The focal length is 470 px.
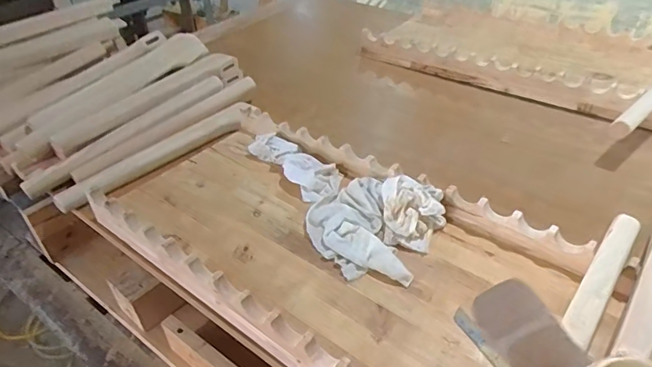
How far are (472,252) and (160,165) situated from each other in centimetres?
55.9

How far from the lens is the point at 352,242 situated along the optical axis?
67.4 centimetres

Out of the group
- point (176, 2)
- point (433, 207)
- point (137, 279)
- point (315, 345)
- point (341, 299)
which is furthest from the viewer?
point (176, 2)

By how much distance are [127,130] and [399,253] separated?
1.751 ft

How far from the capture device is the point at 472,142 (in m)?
0.958

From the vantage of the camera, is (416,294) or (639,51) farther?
(639,51)

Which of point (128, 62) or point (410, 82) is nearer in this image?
point (128, 62)

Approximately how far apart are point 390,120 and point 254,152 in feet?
1.174

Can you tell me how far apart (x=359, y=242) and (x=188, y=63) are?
1.915ft

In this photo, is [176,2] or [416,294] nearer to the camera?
[416,294]

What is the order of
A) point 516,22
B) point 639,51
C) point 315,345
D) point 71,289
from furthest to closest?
point 516,22, point 639,51, point 71,289, point 315,345

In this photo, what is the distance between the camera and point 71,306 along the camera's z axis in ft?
2.742

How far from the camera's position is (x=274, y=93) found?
110.9cm

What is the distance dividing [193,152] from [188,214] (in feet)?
0.637

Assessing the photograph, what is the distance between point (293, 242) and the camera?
69.7cm

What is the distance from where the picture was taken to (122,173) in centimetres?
83.6

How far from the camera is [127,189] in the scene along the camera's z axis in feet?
2.770

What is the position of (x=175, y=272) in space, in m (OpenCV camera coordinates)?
(-0.197, 0.116, 0.618)

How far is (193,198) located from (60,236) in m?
0.297

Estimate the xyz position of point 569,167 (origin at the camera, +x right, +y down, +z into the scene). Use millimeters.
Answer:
(449, -30, 869)

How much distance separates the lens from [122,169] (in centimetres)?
84.5

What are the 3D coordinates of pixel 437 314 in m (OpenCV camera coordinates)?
(0.140, 0.165, 0.593)

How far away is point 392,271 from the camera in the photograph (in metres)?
0.630
